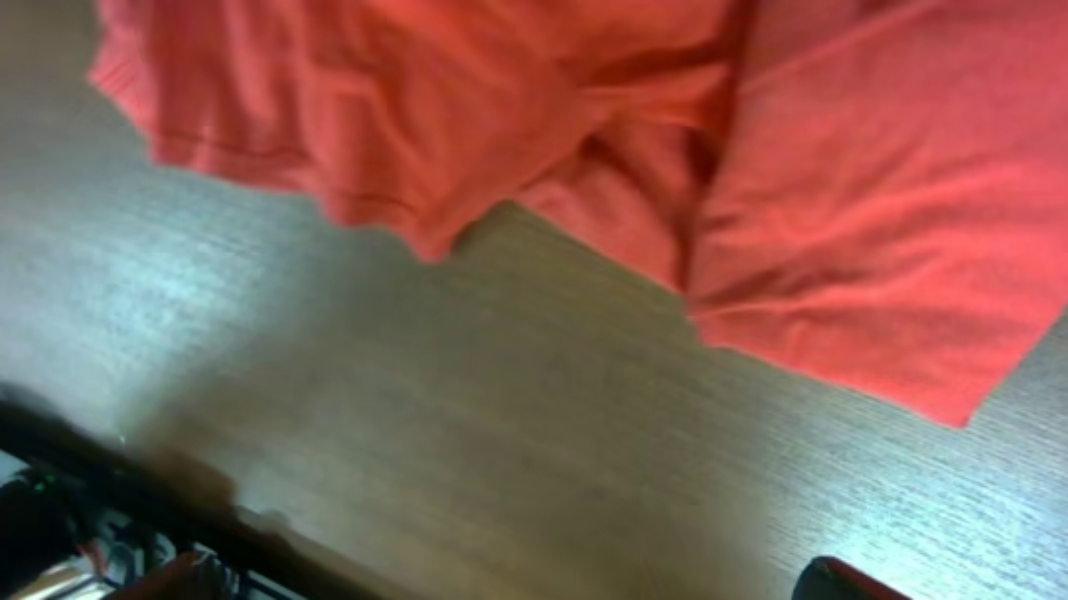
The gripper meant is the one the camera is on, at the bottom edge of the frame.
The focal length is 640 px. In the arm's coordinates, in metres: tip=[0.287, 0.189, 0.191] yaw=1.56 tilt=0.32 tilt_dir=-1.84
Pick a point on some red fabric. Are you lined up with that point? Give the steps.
Red fabric: pixel (853, 164)
Spot straight below the gripper: (652, 282)
Gap right in the picture ≈ 0.063 m
Gap up in the picture ≈ 0.053 m
Picture right, in the arm's axes = (cos(yaw), sin(yaw)) = (cos(1.56), sin(1.56)) = (0.011, 1.000)
Picture up, in the arm's axes = (-sin(yaw), cos(yaw)) = (-1.000, 0.011)
Move = gap right × picture right + gap up × picture up = 0.063 × (0.011, 1.000) + 0.053 × (-1.000, 0.011) = (-0.052, 0.064) m
Target = tip + move = (0.287, 0.189) + (-0.052, 0.064) = (0.235, 0.253) m
Distance to move = √((-0.052)² + 0.064²) = 0.082 m
Lined up (within 0.02 m)? 0.082 ≥ 0.02, so no
